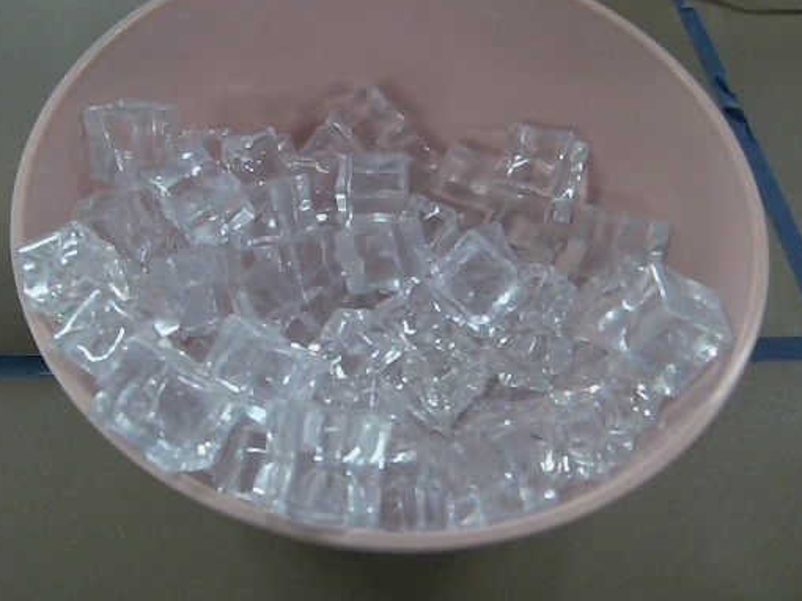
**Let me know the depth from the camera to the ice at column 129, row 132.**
23.5 centimeters

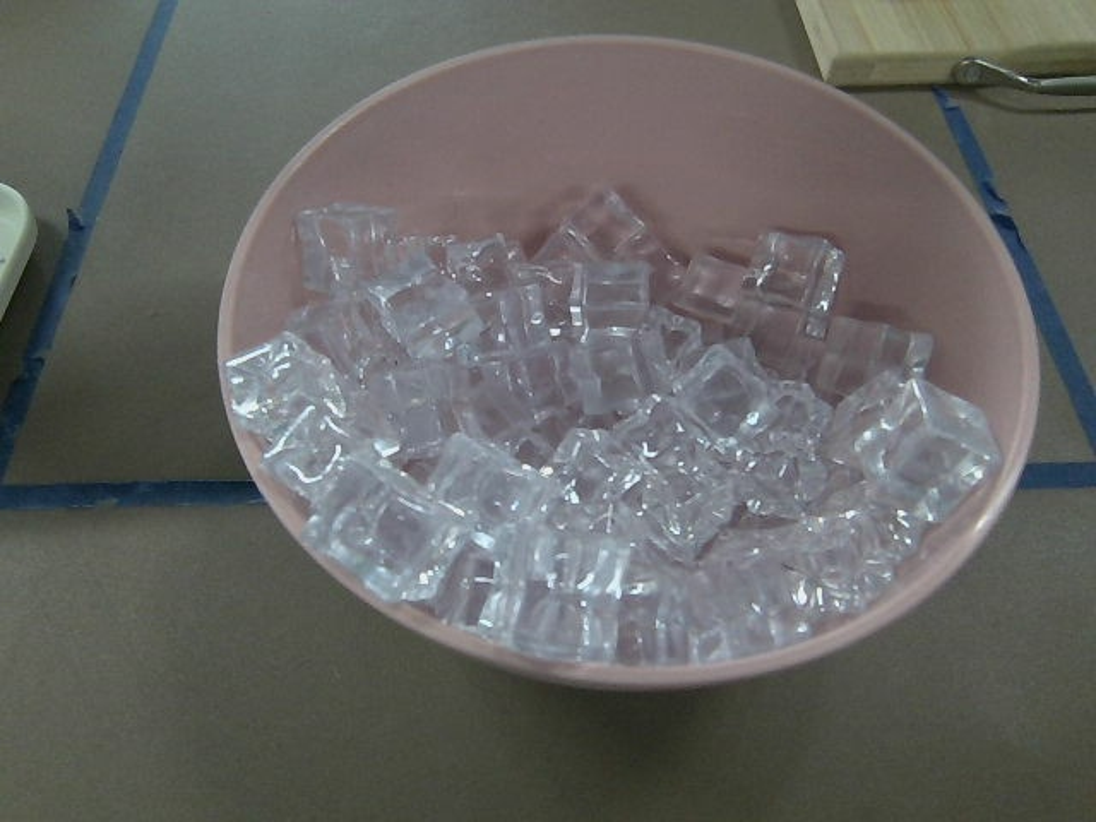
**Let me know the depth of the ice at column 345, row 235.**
23.5 centimeters

